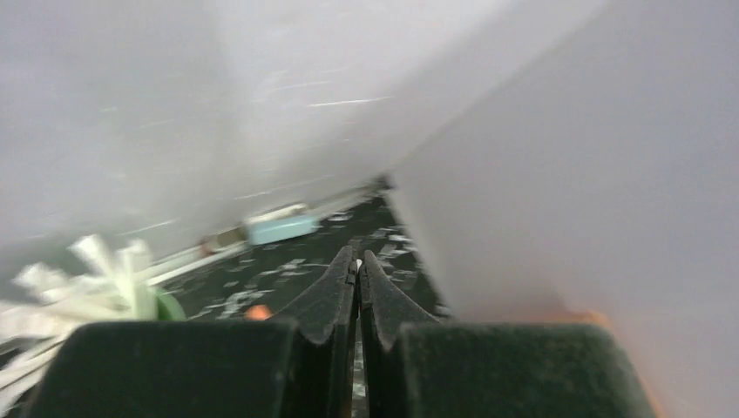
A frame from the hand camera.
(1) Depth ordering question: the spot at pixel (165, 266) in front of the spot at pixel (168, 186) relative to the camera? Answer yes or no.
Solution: no
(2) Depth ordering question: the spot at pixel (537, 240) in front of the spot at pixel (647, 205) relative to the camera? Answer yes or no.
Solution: no
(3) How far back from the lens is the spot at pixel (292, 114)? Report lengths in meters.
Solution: 0.301
